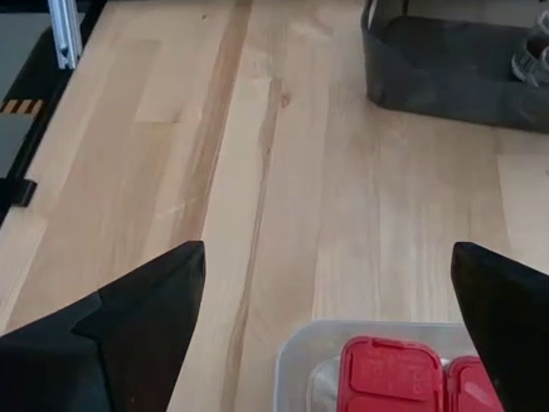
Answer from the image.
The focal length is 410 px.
State the lateral offset of the red box at (390, 376) with respect to the gripper tips.

37 mm right.

gripper pushed 20 mm where it points... still short of the red box at (390, 376)? Yes or no?

Yes.

What is the up/down distance the TCP must travel in the tool frame to align with the red box at (390, 376)?

94 mm down.

